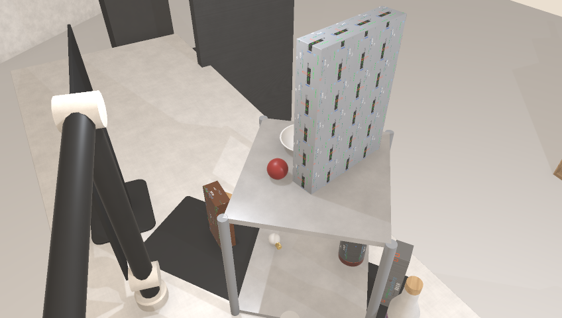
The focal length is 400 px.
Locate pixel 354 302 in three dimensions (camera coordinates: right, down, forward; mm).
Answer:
(172, 337, 943)

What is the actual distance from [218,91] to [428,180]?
1.35 meters

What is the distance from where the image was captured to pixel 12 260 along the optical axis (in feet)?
6.22

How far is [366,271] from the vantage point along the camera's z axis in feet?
3.31

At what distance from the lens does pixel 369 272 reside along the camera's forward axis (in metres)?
1.02

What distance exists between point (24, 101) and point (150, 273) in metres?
1.17

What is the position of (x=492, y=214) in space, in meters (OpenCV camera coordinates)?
(1.121, 0.293, 2.130)

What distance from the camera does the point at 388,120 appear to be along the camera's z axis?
2.79 meters

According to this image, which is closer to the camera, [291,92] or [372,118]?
[372,118]

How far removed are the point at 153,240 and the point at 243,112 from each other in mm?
657

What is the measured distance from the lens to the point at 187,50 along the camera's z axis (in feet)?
6.58

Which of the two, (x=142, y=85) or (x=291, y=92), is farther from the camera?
(x=291, y=92)

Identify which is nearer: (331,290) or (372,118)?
(372,118)

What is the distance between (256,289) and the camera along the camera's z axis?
3.175 ft

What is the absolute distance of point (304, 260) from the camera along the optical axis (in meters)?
1.03

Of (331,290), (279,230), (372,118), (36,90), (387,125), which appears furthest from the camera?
(387,125)

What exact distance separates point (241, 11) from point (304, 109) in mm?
1302

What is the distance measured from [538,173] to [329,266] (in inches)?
77.06

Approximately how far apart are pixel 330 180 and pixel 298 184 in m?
0.06

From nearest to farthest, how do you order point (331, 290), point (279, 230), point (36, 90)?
point (279, 230)
point (331, 290)
point (36, 90)

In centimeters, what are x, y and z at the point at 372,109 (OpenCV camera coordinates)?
(17.5, -9.5, 77.3)

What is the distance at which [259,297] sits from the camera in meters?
0.95

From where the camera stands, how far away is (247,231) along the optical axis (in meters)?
1.12
